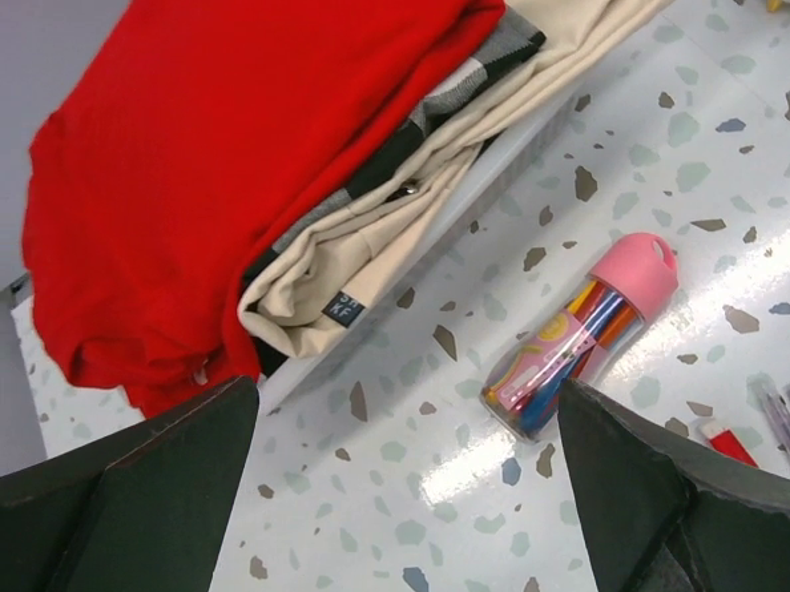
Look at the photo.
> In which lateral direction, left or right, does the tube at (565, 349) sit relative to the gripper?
Right, as far as I can tell.
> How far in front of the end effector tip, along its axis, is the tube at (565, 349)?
0.084 metres ahead.
